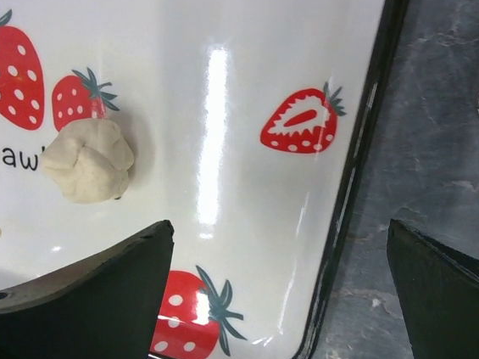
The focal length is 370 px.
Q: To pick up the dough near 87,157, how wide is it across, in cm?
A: 4.0 centimetres
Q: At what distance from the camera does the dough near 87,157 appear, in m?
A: 0.169 metres
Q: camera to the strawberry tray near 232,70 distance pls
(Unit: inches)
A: 6.8 inches
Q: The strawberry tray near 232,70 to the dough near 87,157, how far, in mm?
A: 79 millimetres
